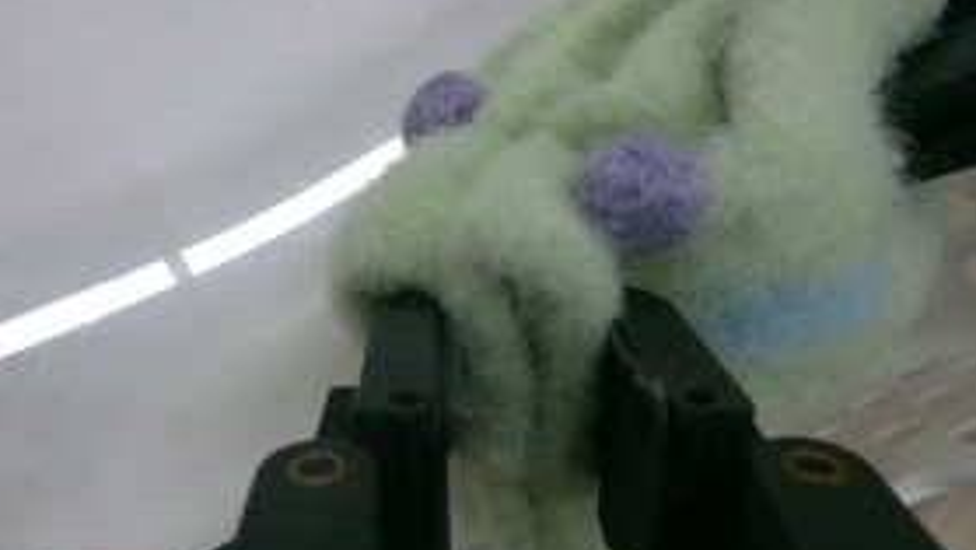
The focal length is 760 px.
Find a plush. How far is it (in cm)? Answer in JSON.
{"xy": [694, 64], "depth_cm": 9.4}
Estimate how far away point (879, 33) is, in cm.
9.4
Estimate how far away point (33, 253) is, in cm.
13.6
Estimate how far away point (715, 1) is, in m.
0.098
